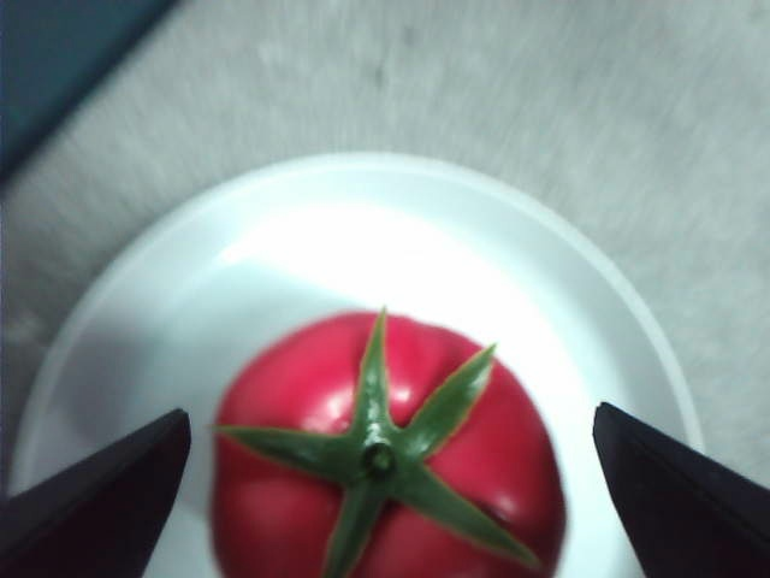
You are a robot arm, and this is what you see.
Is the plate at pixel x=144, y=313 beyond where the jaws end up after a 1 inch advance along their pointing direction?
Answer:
yes
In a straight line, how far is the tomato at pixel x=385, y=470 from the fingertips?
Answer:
1.0 inches
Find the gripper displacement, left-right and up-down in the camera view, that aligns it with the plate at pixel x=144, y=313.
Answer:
3.0 inches to the left / 0.3 inches up
